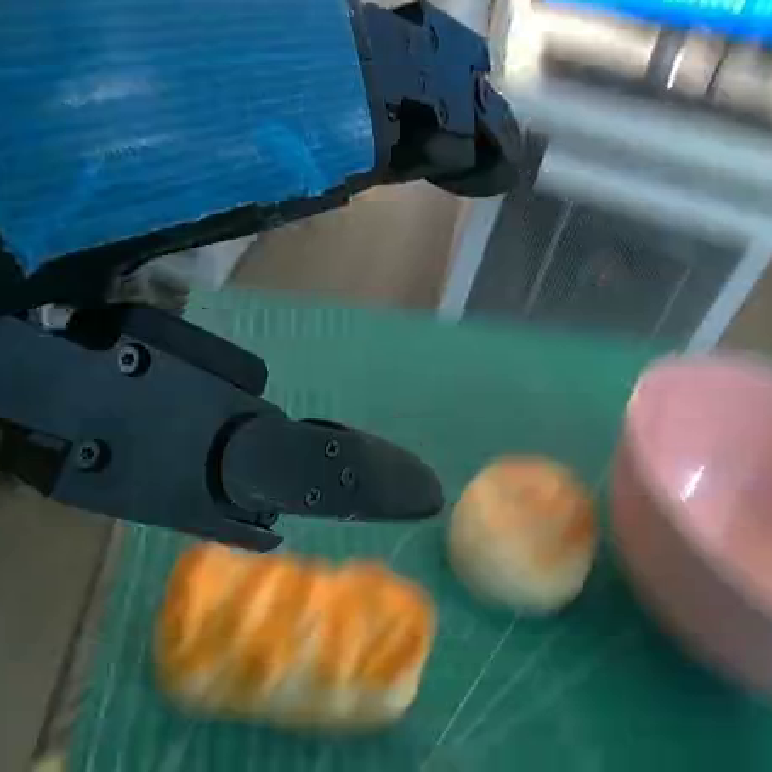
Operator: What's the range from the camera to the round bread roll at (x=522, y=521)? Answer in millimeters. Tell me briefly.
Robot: From the lens, the round bread roll at (x=522, y=521) is about 331 millimeters away.
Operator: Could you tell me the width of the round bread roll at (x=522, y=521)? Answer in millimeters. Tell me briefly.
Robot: The round bread roll at (x=522, y=521) is approximately 78 millimeters in width.
